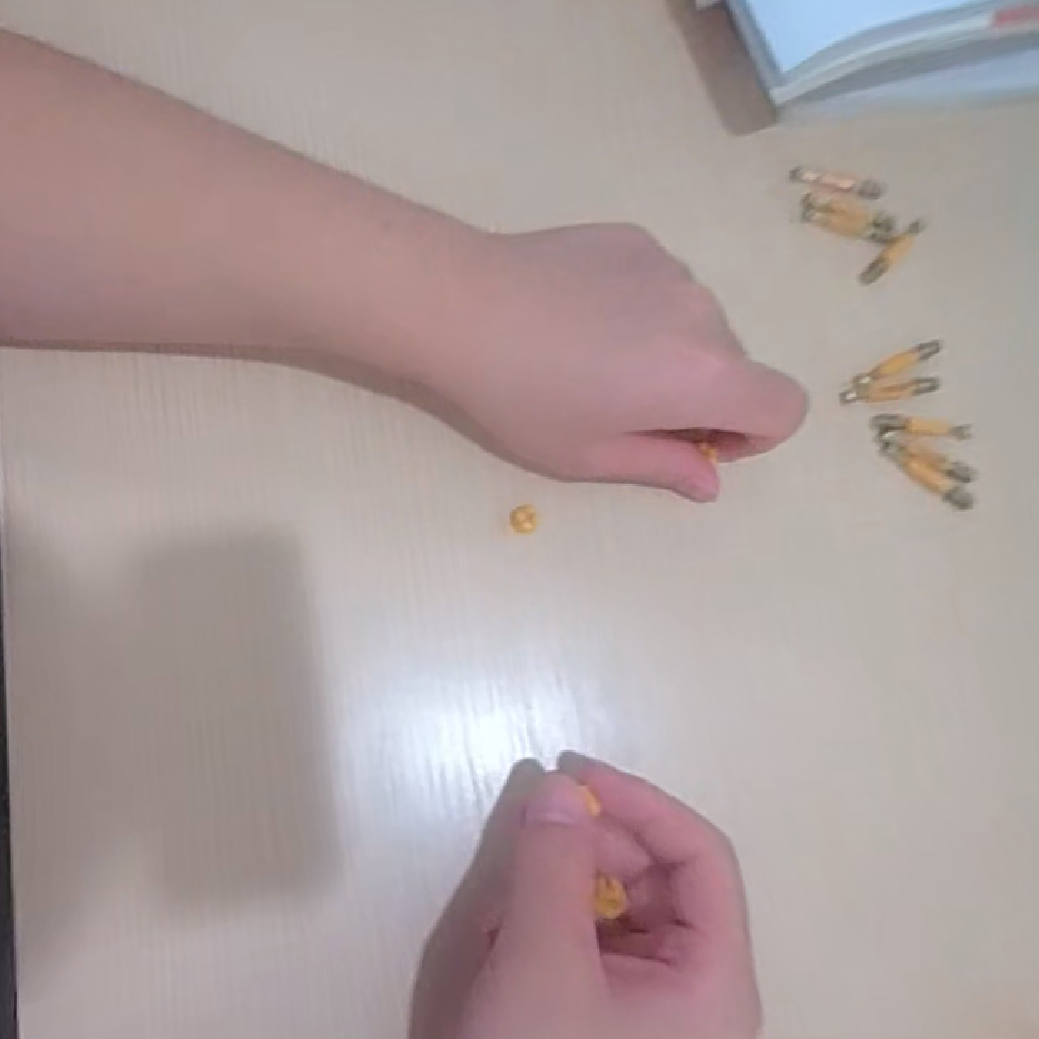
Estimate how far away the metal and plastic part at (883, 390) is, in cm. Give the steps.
Opposite edges: (839, 398), (940, 384)
Real span: about 4.2 cm
Span in the image = sqrt((940 - 839)^2 + (398 - 384)^2) = 102 px
Focal length: about 860 px
Depth = focal length * real span / span in the image = 860 * 4.2 / 102 = 35.4 cm
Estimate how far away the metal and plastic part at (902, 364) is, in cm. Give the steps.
Opposite edges: (853, 383), (942, 343)
Real span: about 4.1 cm
Span in the image = sqrt((942 - 853)^2 + (383 - 343)^2) = 98 px
Depth = focal length * real span / span in the image = 860 * 4.1 / 98 = 36.0 cm
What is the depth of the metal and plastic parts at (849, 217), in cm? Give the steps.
Opposite edges: (800, 200), (898, 233)
Real span: about 4.5 cm
Span in the image = sqrt((898 - 800)^2 + (233 - 200)^2) = 103 px
Depth = focal length * real span / span in the image = 860 * 4.5 / 103 = 37.6 cm
